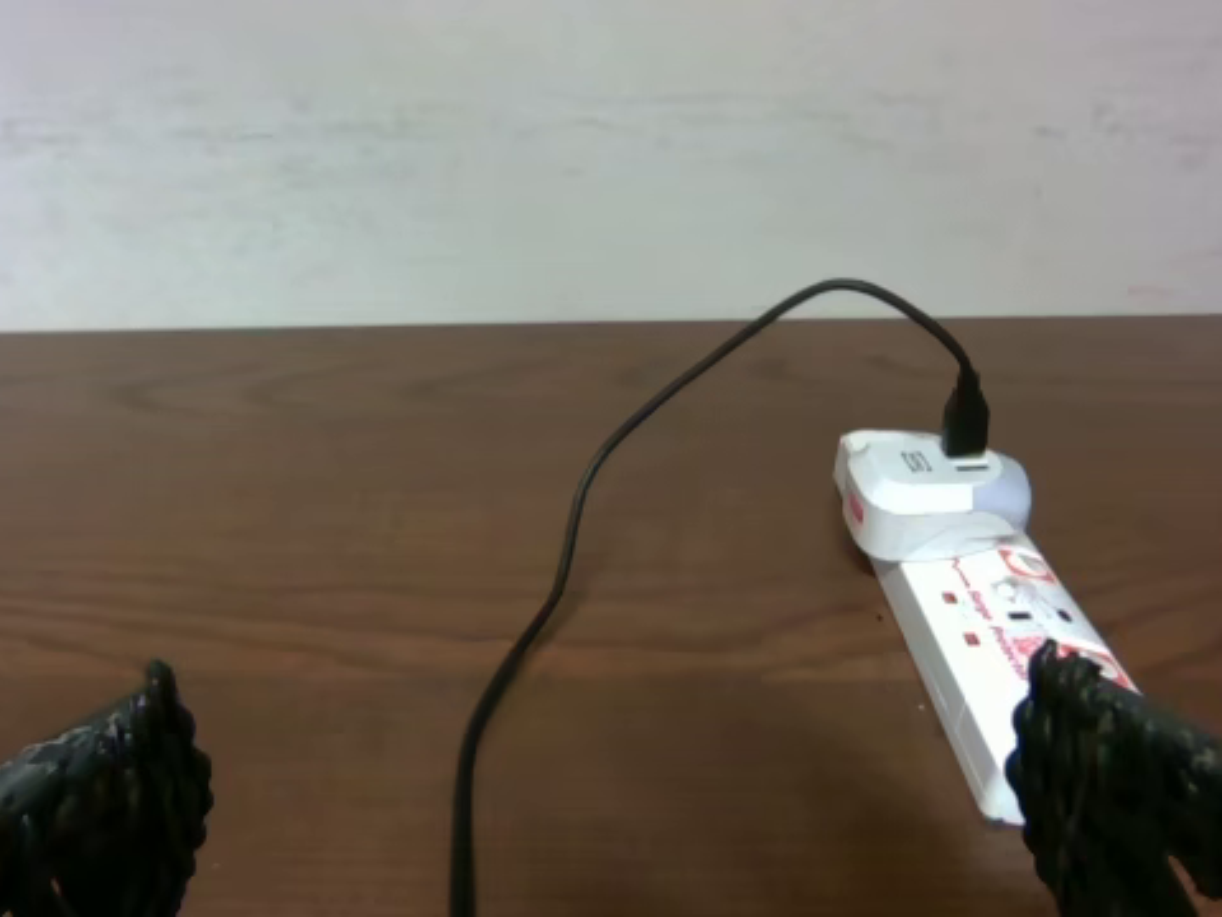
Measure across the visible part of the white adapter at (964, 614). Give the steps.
Physical size ~ 6.2 cm
Edges: (907, 641), (1052, 573)
Size in the image = sqrt((1052 - 907)**2 + (641 - 573)**2) = 160 px
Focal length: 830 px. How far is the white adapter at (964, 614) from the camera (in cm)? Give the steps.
Depth = focal length * physical size / size in the image = 830 * 6.2 / 160 = 32.2 cm
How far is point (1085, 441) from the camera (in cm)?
44.9
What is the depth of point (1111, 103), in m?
0.528
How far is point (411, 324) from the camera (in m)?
0.618
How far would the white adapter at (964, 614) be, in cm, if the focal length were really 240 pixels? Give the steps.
Depth = focal length * physical size / size in the image = 240 * 6.2 / 160 = 9.3 cm
